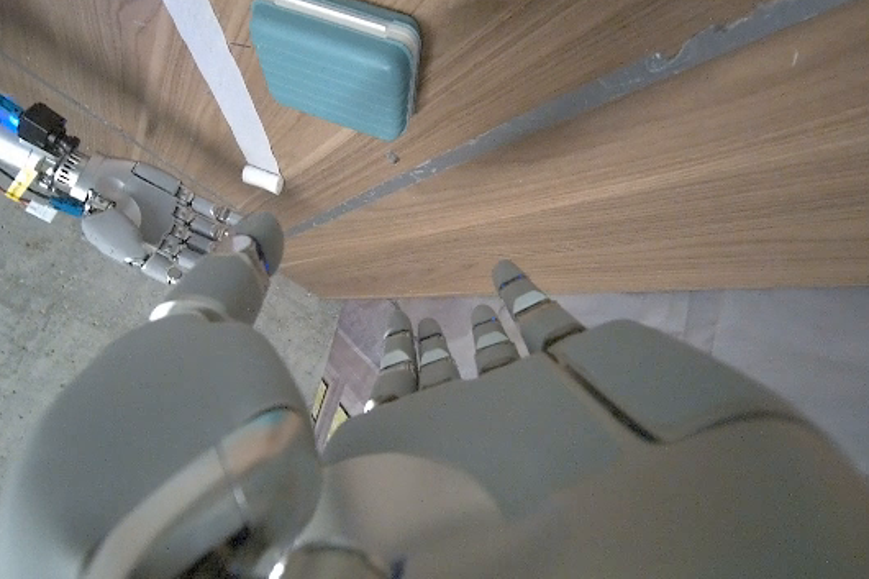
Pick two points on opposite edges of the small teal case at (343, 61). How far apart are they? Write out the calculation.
True size ≈ 11.7 cm
Endpoints: (252, 34), (415, 83)
Size in pixels = √((415 - 252)² + (83 - 34)²) = 170 px
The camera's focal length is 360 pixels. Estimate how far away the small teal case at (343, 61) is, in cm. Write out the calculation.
Depth = focal length · true size / size in pixels = 360 · 11.7 / 170 = 24.8 cm
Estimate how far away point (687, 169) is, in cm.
27.4
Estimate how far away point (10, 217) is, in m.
0.646
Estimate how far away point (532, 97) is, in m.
0.269
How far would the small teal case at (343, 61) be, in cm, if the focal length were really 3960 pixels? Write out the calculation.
Depth = focal length · true size / size in pixels = 3960 · 11.7 / 170 = 272.5 cm
